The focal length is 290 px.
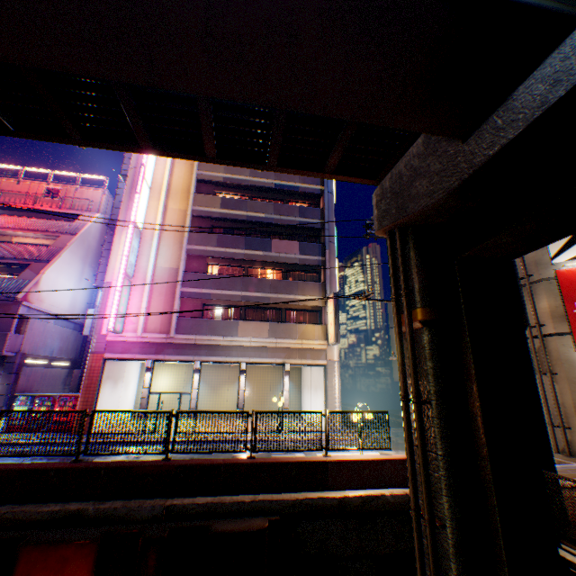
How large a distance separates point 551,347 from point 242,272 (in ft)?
63.0

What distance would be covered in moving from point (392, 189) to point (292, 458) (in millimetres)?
8365

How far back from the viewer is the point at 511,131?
4.66 metres

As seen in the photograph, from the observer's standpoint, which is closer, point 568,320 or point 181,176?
point 568,320

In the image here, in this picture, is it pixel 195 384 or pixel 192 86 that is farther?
pixel 195 384

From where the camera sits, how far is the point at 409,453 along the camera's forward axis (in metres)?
7.24

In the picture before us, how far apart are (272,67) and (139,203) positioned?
17.5m

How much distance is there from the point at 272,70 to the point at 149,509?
9669mm

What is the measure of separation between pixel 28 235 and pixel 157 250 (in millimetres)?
11870

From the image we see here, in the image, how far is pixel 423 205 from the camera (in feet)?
22.5

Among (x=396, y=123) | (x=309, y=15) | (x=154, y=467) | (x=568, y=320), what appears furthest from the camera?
(x=568, y=320)

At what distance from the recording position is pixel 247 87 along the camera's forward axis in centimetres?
478

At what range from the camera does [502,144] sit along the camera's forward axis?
15.8ft

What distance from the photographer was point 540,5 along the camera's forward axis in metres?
3.68

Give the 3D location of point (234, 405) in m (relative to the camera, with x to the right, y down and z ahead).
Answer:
(-4.61, 10.12, 24.81)

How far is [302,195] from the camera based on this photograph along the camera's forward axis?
24.7m

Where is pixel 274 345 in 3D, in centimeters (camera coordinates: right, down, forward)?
(-88, 385, 1939)

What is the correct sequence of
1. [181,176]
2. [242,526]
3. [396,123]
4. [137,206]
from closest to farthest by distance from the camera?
1. [396,123]
2. [242,526]
3. [137,206]
4. [181,176]

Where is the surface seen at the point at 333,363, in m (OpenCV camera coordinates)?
(3.12, 5.17, 19.80)

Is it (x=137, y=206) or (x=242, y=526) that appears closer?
(x=242, y=526)

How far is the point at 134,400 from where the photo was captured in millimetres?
23469

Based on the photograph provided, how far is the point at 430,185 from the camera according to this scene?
21.8 feet

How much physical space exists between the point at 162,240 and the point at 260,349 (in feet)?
33.7
